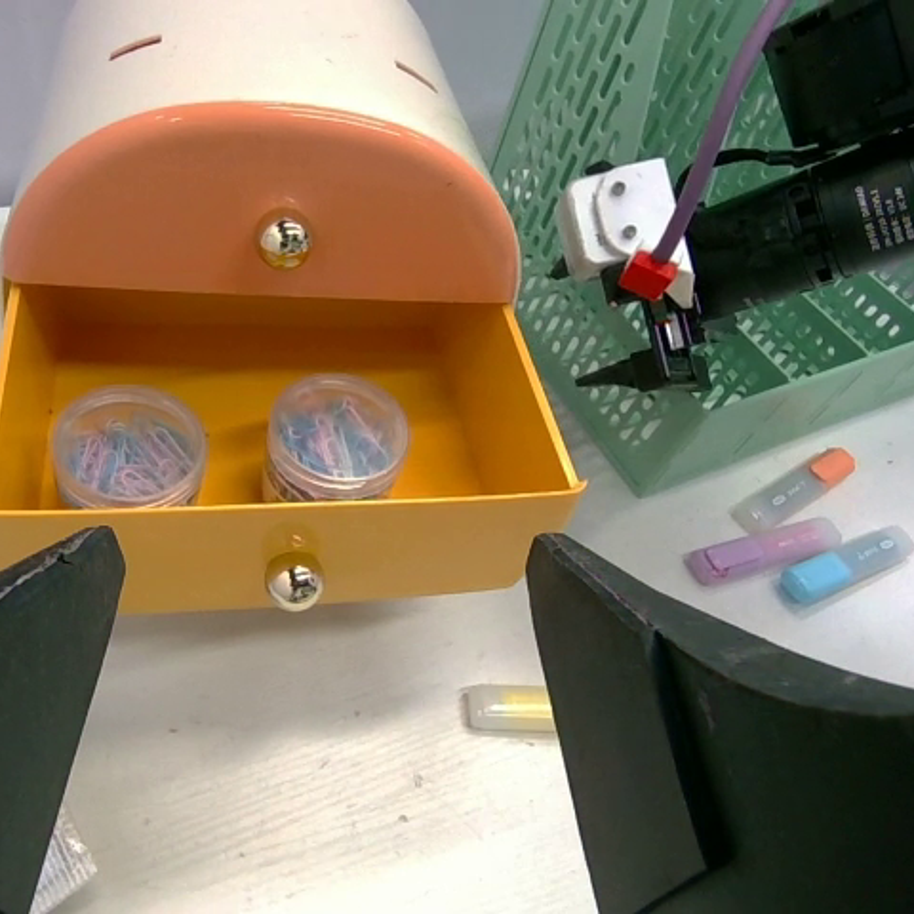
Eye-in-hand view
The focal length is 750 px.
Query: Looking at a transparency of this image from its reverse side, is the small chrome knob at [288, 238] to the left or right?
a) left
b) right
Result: b) right
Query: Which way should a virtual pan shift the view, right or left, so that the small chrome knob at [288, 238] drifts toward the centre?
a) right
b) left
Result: b) left
